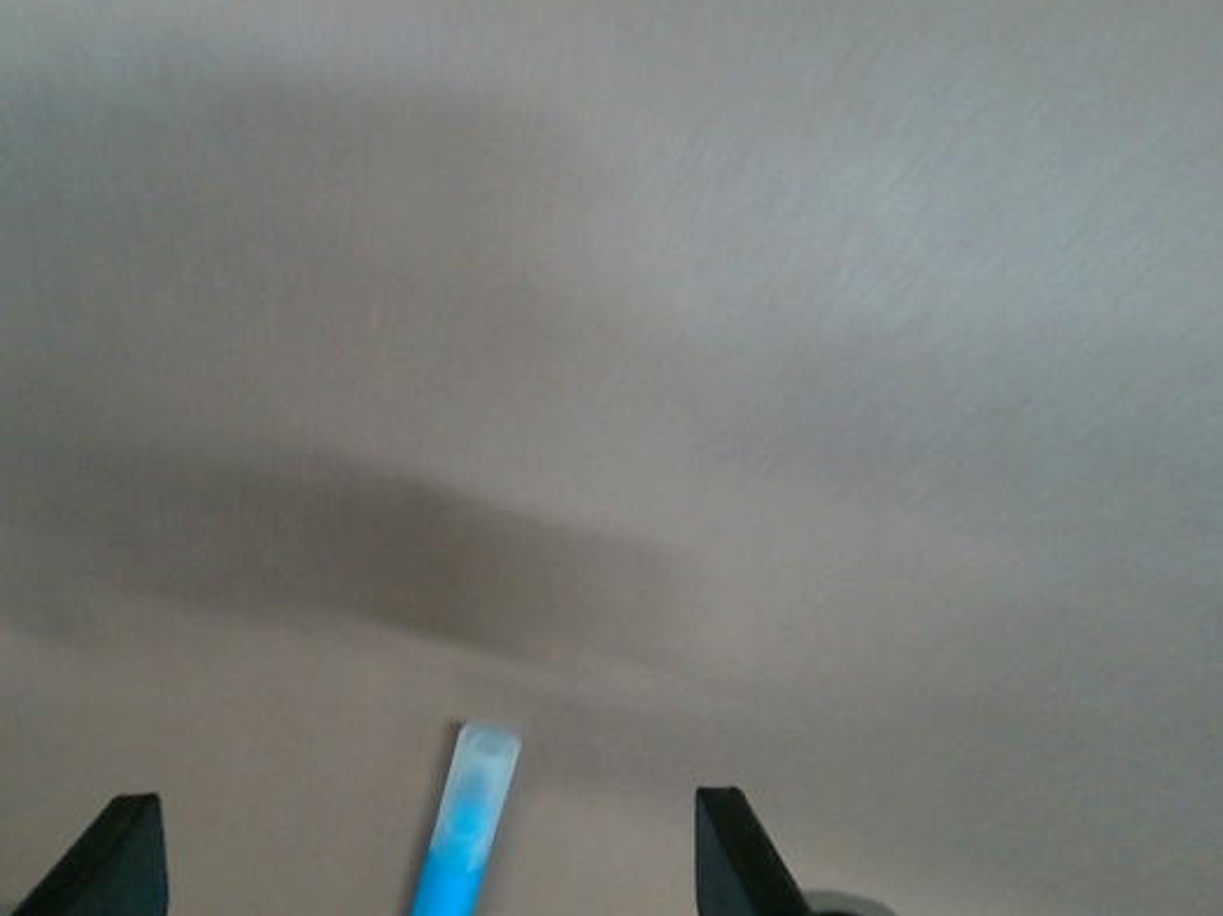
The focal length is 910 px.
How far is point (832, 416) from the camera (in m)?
0.200
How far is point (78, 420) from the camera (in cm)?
20.7
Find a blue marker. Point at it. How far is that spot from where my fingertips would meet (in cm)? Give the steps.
Where the fingertips would meet: at (430, 805), depth: about 16.4 cm
Blue marker: at (488, 751), depth: about 22.3 cm
Ahead = object depth - fingertip depth = 22.3 - 16.4 = 5.9 cm
Right of the fingertips: about 1.0 cm
Down from the fingertips: about 0.8 cm
Total distance = sqrt(ahead^2 + right^2 + down^2) = sqrt(5.9^2 + 1.0^2 + 0.8^2) = 6.0 cm
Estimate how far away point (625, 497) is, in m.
0.207
